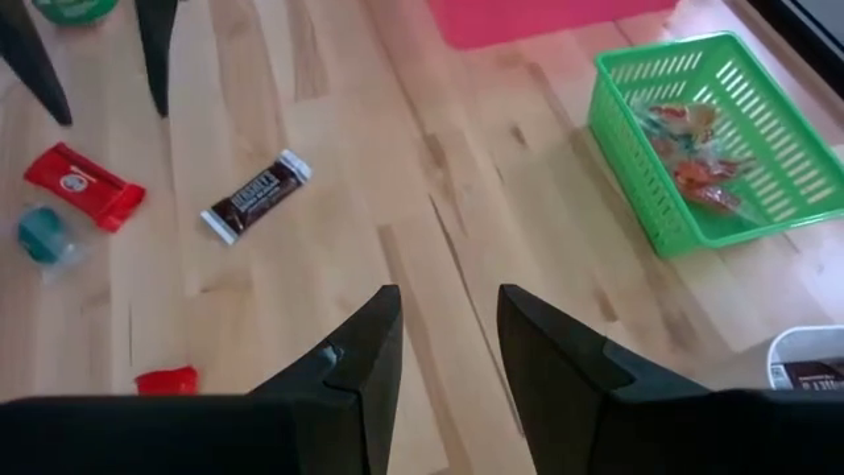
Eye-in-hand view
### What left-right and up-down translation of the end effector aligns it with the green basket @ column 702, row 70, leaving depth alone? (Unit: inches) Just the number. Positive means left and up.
(-8.1, +2.3)

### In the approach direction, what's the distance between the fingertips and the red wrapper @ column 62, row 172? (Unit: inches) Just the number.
8.0

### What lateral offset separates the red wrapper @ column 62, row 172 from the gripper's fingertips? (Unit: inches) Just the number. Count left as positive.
+10.4

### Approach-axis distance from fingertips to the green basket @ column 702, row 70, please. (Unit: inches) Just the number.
10.0

